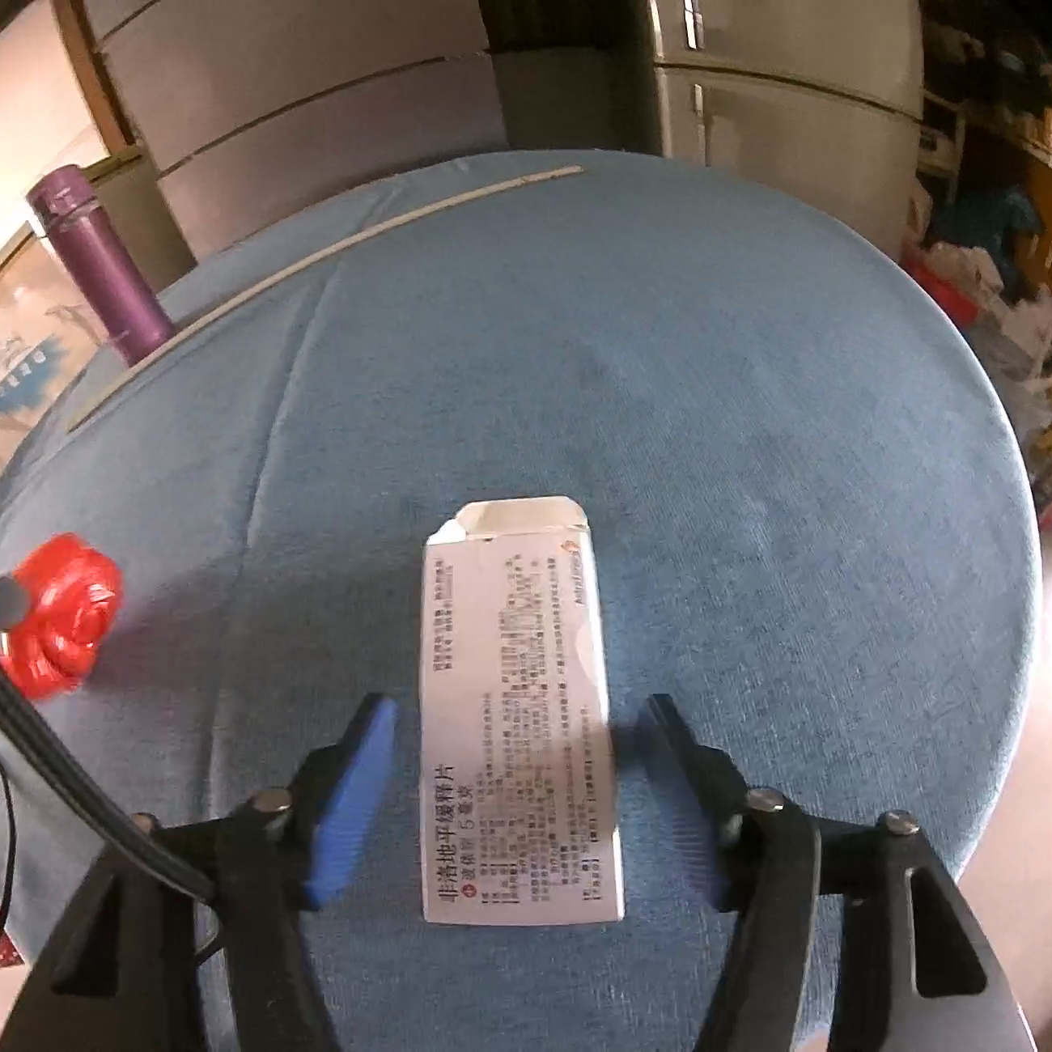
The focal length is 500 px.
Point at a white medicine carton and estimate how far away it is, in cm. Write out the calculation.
Pixel: (521, 719)
Opposite edges: (420, 719), (608, 707)
Apparent span = sqrt((608 - 420)**2 + (719 - 707)**2) = 188 px
Real span ~ 4.6 cm
Depth = focal length * real span / apparent span = 500 * 4.6 / 188 = 12.2 cm
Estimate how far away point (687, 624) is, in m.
0.142
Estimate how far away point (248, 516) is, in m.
0.196
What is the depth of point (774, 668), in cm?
13.0
